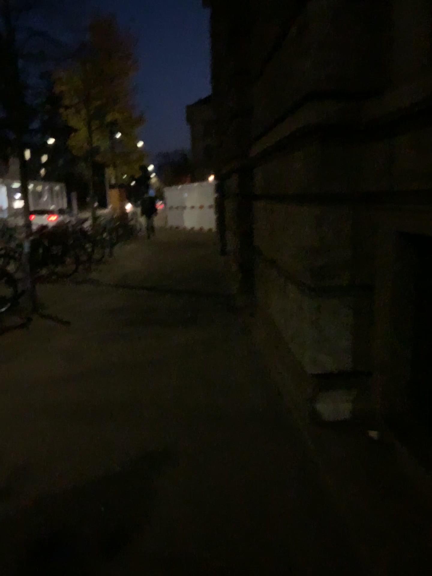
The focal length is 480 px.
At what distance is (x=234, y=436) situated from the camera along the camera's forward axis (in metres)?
2.72

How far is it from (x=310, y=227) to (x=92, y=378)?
2.11 metres

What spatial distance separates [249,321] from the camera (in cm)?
492

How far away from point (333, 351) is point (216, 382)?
3.58ft

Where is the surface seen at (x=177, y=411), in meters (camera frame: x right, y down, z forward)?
(-0.24, 0.83, 3.08)

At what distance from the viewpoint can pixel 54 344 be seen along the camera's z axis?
4730 millimetres

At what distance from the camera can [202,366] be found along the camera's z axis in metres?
3.87

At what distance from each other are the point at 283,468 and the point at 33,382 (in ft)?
7.27

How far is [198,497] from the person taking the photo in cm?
220

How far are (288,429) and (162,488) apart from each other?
0.82 m

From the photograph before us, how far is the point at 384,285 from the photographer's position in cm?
255

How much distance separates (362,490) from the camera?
213 cm

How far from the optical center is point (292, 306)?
3002 mm

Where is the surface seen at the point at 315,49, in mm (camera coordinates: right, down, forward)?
(512, -1189, 2471)

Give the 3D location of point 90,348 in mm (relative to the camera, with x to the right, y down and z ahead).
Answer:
(-1171, 628, 4520)

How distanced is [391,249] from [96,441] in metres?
1.94

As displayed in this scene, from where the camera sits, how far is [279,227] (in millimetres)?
3184
